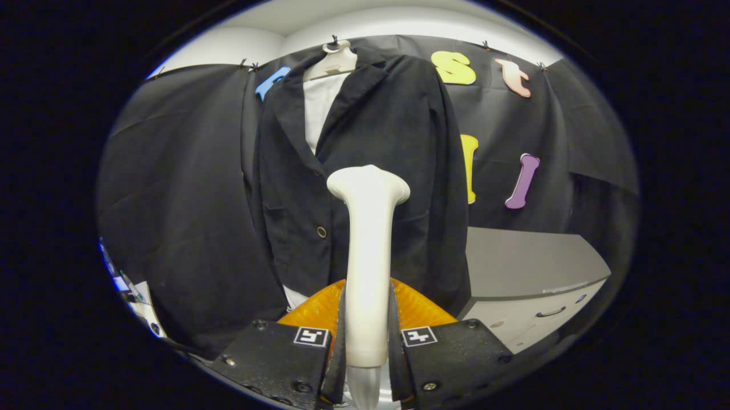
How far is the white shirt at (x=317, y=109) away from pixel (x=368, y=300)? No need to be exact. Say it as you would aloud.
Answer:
thirty-four centimetres
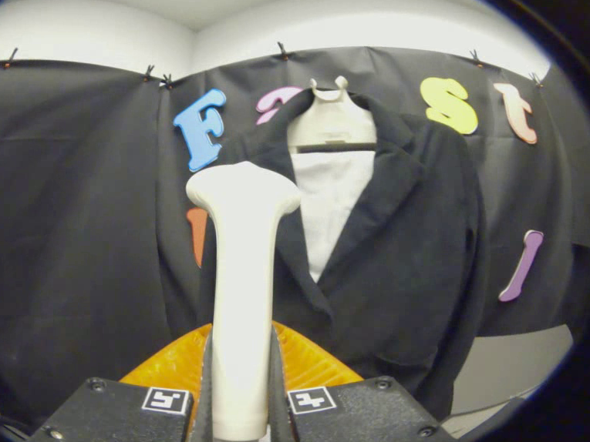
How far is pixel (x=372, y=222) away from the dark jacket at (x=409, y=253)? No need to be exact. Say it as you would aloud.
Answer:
seven centimetres
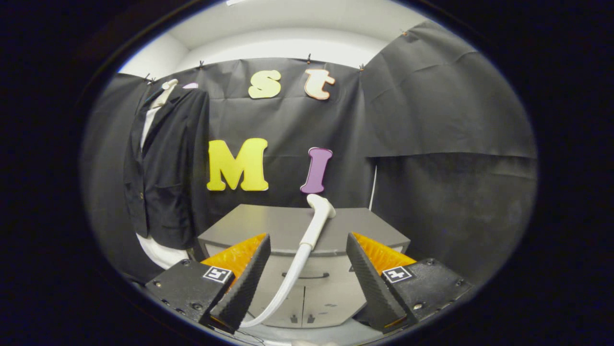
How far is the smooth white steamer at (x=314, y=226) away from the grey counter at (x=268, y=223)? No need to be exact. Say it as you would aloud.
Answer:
fifteen centimetres
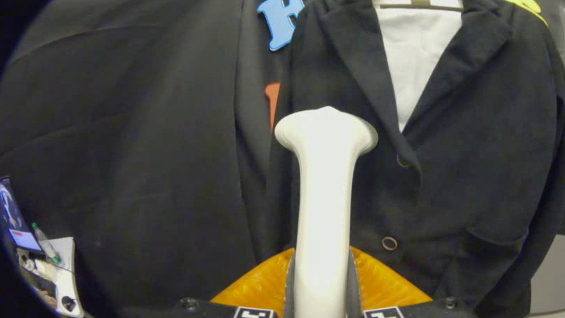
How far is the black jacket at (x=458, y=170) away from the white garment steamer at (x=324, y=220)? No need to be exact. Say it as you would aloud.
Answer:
seventeen centimetres
